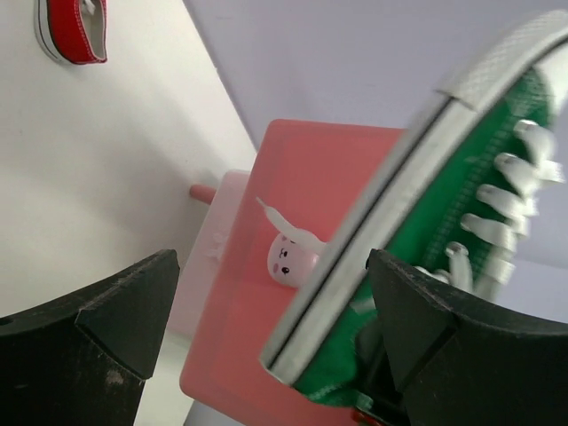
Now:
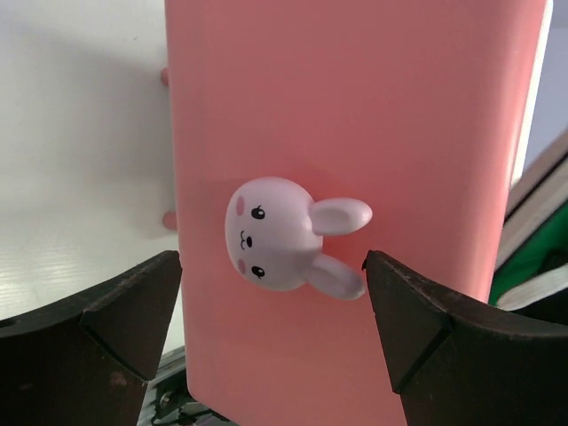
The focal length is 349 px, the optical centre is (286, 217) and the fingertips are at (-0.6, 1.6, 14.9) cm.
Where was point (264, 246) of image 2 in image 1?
[293, 257]
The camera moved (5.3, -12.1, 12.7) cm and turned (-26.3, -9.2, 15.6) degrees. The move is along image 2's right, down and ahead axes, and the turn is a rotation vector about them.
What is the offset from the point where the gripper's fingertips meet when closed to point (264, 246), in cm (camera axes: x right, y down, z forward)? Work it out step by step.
In image 1: (293, 257)
Lens distortion: small
Without the rotation = (293, 257) rotated by (26.3, 9.2, -15.6) degrees = (340, 81)
Shift in y = 81 - 246 = -165 px
Pixels from centre = 81 - 217 = -136 px
Depth = (focal length · move down - pixels from centre · move ahead) / shift = (349 · (-12.1) - (-136) · 12.7) / (-165) = (-4222.9 - (-1727.2)) / (-165) = -2495.7 / (-165) = 15.1 cm
Right of the camera = (x - centre x) · depth / focal length = (264 - 286) · 15.1 / 349 = -1.0 cm
Down from the camera = (y - centre y) · depth / focal length = (246 - 217) · 15.1 / 349 = 1.3 cm
Offset = (right, down, depth) - fingertips = (-1.0, 1.3, 15.1) - (-0.6, 1.6, 14.9) = (-0.4, -0.3, 0.2) cm
Would the fingertips close on that exact spot? yes
